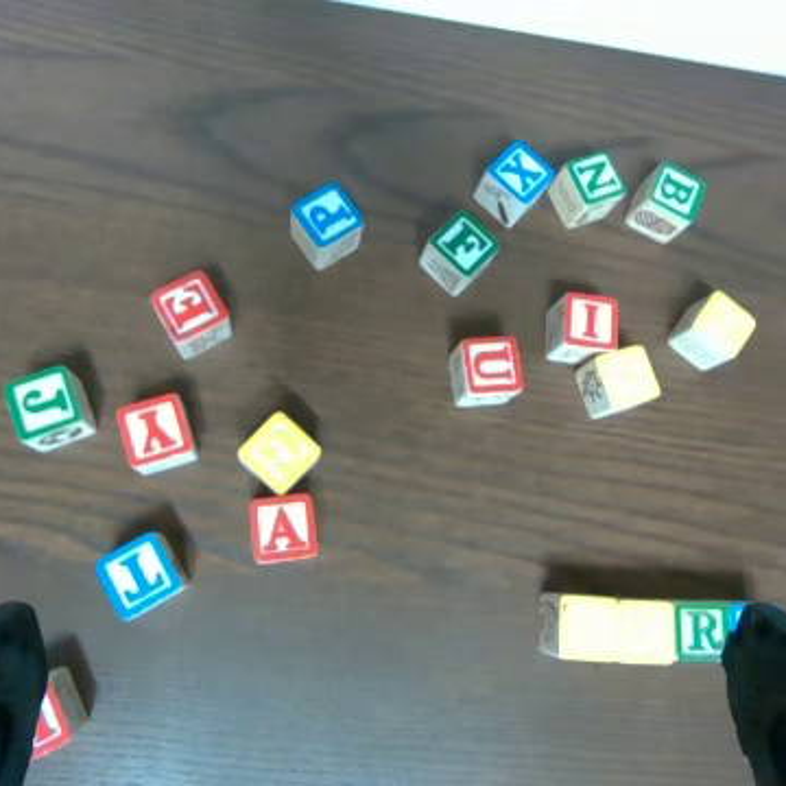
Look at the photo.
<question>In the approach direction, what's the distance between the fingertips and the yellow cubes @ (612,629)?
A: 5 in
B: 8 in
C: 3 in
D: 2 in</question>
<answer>B</answer>
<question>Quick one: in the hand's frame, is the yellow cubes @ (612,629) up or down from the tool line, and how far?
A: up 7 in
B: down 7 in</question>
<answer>B</answer>
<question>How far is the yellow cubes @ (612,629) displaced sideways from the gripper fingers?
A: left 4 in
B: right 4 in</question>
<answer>B</answer>
